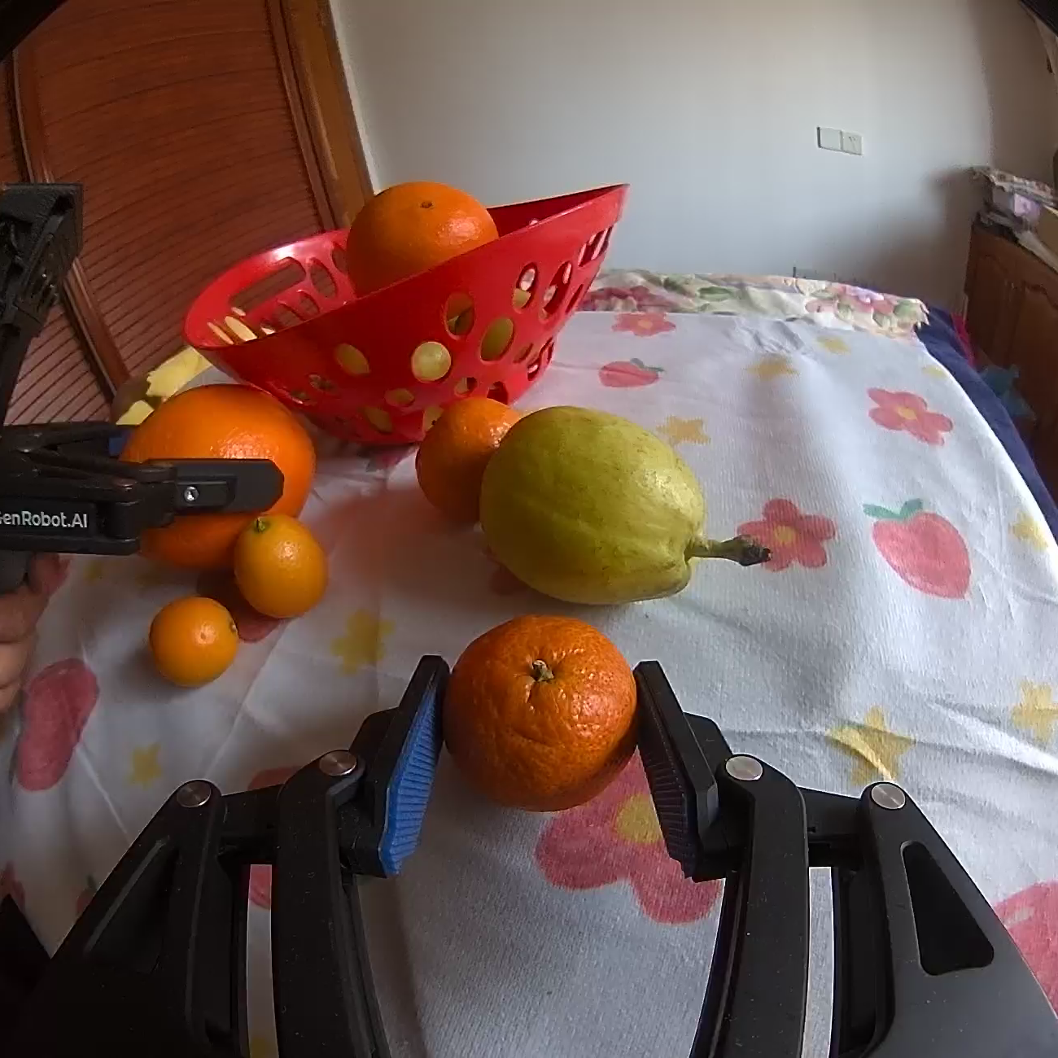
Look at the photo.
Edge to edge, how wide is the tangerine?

40 mm

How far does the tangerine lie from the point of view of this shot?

91 mm

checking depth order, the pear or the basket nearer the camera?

the pear

